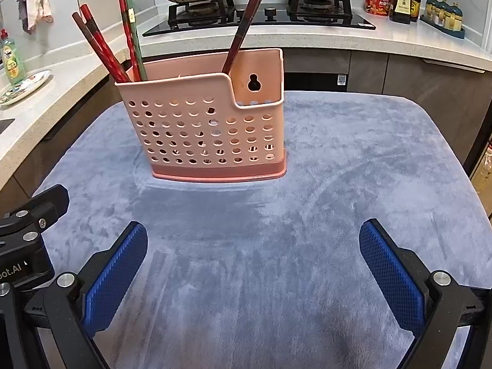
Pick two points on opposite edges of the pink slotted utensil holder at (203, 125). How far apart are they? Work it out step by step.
Actual span ~ 15.9 cm
Opposite edges: (197, 54), (208, 182)
Apparent span = sqrt((208 - 197)**2 + (182 - 54)**2) = 128 px
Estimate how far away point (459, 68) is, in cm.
61.7
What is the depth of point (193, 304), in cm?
20.9
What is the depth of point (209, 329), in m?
0.190
